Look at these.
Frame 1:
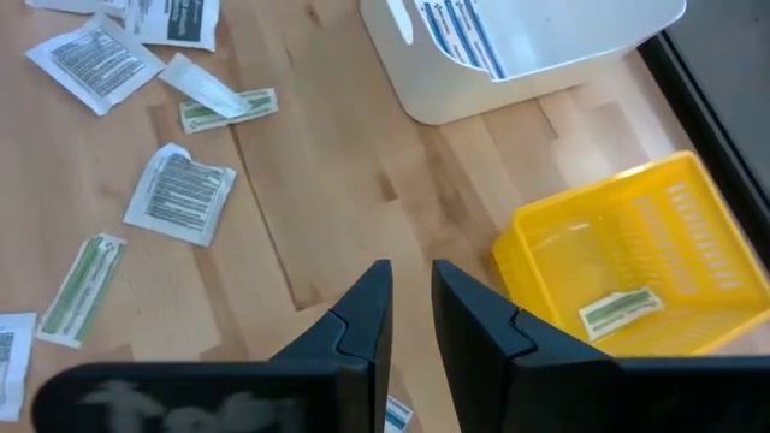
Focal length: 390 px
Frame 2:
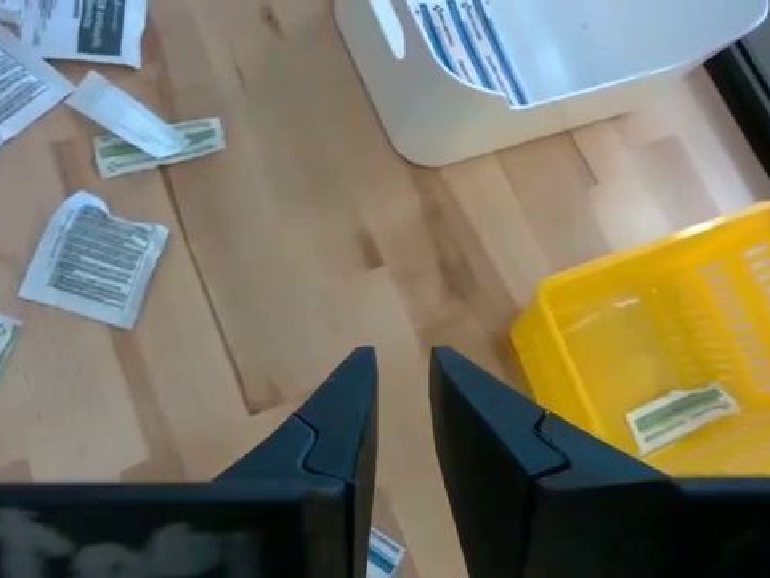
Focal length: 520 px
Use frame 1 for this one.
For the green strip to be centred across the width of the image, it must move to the left.
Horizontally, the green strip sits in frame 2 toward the right.
